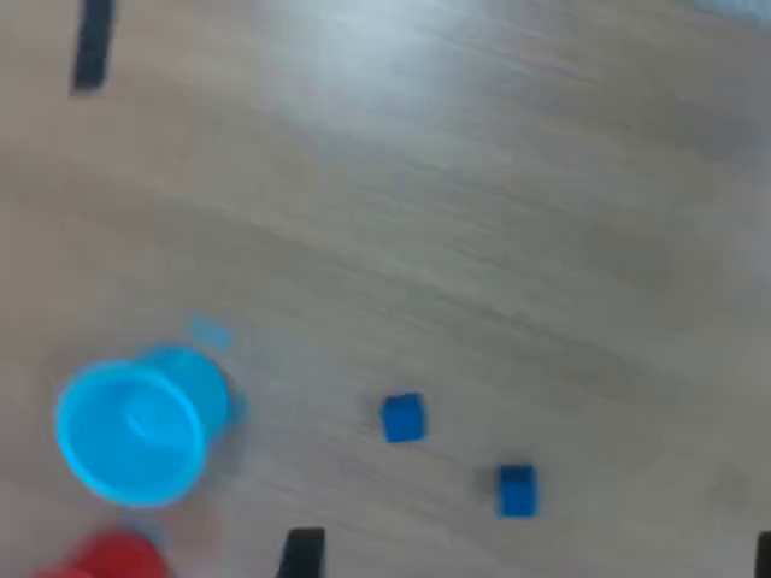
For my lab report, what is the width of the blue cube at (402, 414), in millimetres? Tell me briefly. The physical width of the blue cube at (402, 414) comes out to 29 millimetres.
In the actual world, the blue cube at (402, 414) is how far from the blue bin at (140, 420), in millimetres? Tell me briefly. The blue cube at (402, 414) and the blue bin at (140, 420) are 201 millimetres apart.
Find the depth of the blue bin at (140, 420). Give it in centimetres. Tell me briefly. Measured from the camera, the blue bin at (140, 420) is 55.1 centimetres away.
